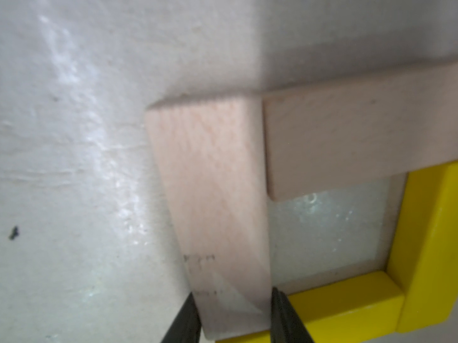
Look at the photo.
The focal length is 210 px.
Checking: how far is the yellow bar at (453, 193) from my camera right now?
Somewhere near 3.0 inches.
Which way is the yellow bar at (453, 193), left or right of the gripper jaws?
Easy: right.
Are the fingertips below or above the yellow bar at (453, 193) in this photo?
In the photo, the fingertips are below the yellow bar at (453, 193).
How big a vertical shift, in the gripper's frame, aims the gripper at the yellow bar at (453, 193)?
2.1 inches up.
